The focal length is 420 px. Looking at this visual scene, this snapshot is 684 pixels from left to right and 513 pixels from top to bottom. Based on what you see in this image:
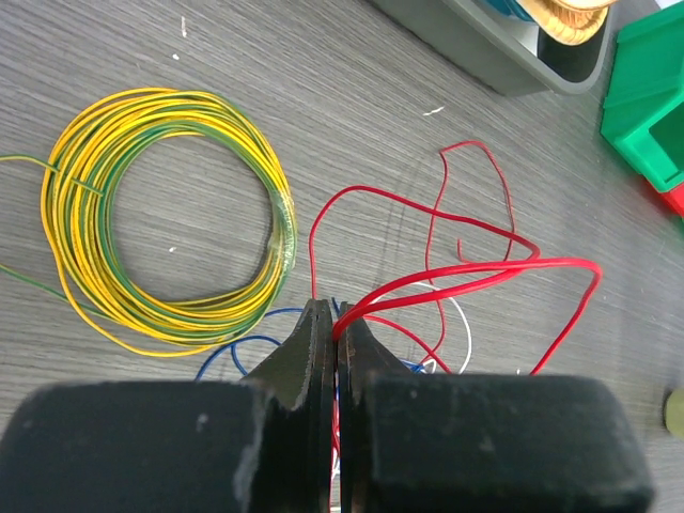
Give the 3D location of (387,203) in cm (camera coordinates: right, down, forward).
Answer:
(3.1, -3.9, 29.6)

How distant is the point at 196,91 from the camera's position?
223mm

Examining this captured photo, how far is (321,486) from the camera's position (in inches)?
2.86

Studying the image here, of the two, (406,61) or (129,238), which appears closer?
(129,238)

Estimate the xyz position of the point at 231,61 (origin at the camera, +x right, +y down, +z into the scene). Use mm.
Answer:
(-63, -111, 235)

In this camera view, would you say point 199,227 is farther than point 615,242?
No

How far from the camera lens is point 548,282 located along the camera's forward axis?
1.329 ft

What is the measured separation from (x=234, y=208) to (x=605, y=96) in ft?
1.501

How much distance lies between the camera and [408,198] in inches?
12.10

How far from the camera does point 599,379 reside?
456mm

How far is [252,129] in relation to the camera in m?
0.227

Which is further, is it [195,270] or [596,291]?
[596,291]

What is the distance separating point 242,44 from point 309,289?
0.486ft

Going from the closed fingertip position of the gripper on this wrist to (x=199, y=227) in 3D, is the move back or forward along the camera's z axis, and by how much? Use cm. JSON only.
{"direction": "forward", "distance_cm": 7.5}

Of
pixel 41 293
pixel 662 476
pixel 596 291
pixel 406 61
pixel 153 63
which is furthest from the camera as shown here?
pixel 662 476

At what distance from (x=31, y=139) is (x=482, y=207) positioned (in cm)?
30.6

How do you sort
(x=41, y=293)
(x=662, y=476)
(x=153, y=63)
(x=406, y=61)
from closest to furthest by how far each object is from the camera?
(x=41, y=293)
(x=153, y=63)
(x=406, y=61)
(x=662, y=476)

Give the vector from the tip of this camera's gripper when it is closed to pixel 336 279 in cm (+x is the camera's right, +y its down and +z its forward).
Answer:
(-0.1, -0.5, 12.3)

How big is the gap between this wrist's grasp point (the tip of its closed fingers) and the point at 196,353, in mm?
109

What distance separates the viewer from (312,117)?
264 millimetres

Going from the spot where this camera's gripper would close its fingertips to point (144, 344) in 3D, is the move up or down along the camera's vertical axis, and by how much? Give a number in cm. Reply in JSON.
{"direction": "down", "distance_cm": 2.5}

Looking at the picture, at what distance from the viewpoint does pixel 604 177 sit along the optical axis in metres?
0.470

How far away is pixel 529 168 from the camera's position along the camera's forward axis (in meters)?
0.391

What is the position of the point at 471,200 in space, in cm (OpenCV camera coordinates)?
(10.6, -4.8, 34.6)

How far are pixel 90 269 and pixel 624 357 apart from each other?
0.552m

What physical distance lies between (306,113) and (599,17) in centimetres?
23.7

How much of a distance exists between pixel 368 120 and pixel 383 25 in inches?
2.84
